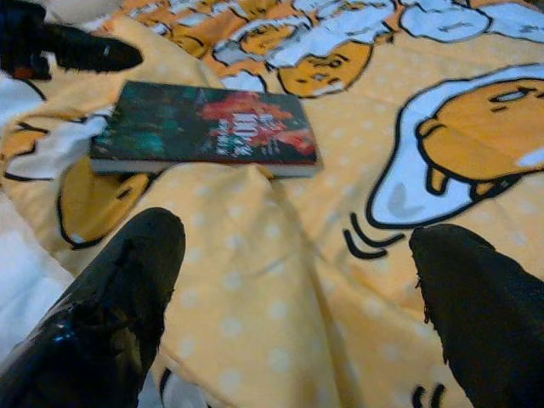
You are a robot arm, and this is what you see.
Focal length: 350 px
Question: Taking depth into account, what's the distance between pixel (313, 124) and pixel (279, 203)?
Answer: 13.6 centimetres

Question: What's the z-distance of pixel (63, 188) from the camera?
Answer: 29.8 centimetres

Question: Depth estimate for pixel (393, 363), please.
Answer: 20.1 centimetres

Question: Which of pixel (279, 203) and pixel (313, 124) is at the greater distance from the camera?
Answer: pixel (313, 124)

Question: Quick one: depth of pixel (176, 50)?
Answer: 44.4 centimetres

Question: Is pixel (20, 296) farther from the camera than pixel (441, 301), or is it the other way around?
Answer: pixel (20, 296)

